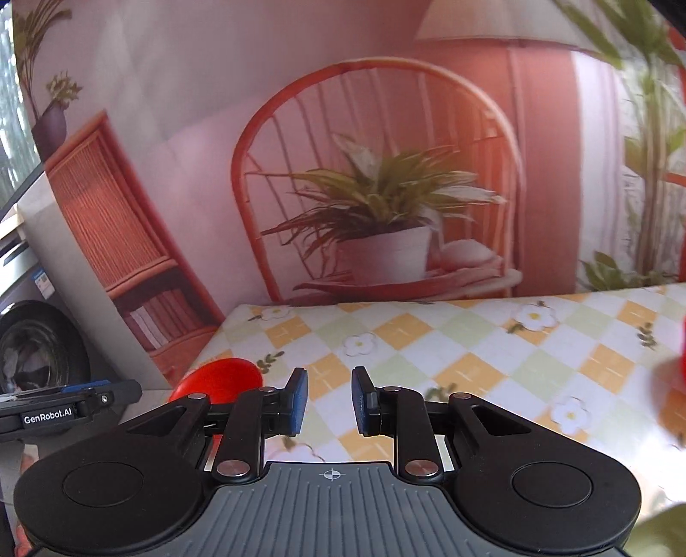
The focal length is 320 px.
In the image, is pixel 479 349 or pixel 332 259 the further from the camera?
pixel 332 259

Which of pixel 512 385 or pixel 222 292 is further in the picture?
pixel 222 292

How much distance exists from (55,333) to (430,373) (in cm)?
123.2

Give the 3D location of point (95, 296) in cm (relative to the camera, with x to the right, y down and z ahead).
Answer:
(-88.8, -1.0, 99.4)

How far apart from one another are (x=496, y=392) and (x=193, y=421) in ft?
0.94

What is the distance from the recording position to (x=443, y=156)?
371 millimetres

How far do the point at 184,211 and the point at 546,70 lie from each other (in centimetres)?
56.2

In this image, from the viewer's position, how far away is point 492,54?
266 millimetres

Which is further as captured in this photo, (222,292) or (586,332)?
(222,292)

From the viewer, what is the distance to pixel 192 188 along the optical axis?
422 millimetres

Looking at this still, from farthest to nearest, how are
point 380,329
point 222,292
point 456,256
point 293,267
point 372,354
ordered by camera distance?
point 222,292 → point 293,267 → point 456,256 → point 380,329 → point 372,354

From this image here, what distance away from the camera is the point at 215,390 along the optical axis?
344mm

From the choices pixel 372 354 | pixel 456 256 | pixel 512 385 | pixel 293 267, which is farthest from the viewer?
pixel 293 267

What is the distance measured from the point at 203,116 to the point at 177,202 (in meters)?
0.14

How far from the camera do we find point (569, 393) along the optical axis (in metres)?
0.23

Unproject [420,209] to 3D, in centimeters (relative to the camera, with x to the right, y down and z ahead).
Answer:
(13.1, -12.7, 42.9)

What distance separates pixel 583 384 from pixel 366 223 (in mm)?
353

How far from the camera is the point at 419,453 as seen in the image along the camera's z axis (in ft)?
0.20

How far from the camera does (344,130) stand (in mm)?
362

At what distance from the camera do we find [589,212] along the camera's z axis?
1.204 feet

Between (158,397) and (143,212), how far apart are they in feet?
3.38

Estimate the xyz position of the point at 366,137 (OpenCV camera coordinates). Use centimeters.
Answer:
(4.9, -20.4, 36.7)

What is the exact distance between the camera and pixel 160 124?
354 millimetres
